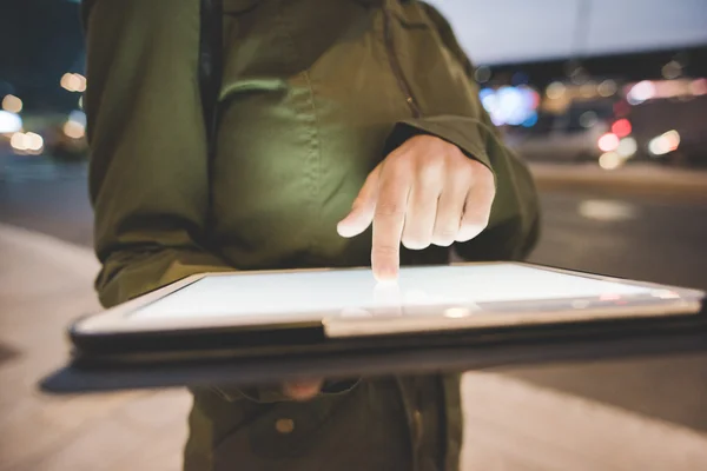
What is the real-world size of the tablet at column 387, row 300 at its longest? Measure in inches. Number only. 8.9
What length does the tablet screen at column 371, row 292 have? Measure in inches. Number only. 8.1
How far away from the viewer does the tablet at column 387, row 300 sit? Measure in inches. Number only. 10.6
